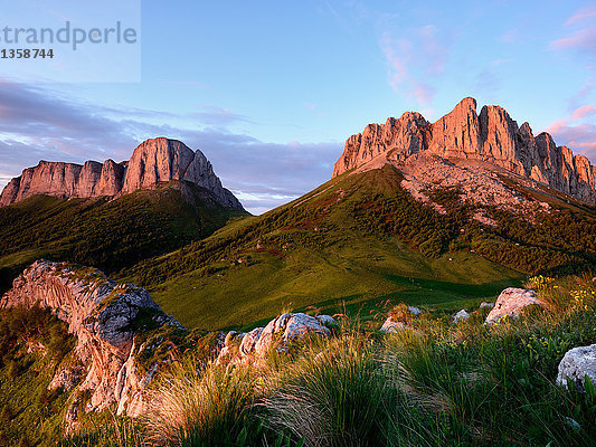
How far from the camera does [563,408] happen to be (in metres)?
2.36

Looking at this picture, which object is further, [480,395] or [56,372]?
[56,372]

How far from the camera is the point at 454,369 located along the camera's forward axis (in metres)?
3.27

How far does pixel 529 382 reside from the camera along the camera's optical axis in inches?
108

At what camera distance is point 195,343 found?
9965 mm

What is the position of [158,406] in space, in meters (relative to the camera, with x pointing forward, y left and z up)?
(3.56, 1.83, -2.42)

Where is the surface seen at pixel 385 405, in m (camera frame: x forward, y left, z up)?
(2.68, -0.90, -1.87)

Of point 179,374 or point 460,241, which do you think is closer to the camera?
point 179,374

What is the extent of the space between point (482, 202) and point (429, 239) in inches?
1384

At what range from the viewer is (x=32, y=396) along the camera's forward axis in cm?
1824

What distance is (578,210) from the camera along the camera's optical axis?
7482cm

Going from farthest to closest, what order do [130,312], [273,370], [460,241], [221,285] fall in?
[460,241]
[221,285]
[130,312]
[273,370]

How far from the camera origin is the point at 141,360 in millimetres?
10134

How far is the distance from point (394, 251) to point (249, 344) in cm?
4760

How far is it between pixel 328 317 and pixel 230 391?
7.59 m

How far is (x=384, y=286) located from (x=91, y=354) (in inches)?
1107

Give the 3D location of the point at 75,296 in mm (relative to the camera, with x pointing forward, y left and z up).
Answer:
(20292, 16440, -5486)

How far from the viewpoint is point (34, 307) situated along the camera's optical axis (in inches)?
1088

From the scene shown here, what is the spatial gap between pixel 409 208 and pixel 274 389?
8218cm

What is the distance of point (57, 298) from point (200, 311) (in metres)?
13.7

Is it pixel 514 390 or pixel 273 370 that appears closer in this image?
pixel 514 390

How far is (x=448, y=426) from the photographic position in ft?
7.36

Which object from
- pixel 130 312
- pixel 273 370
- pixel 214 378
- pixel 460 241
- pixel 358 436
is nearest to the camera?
pixel 358 436
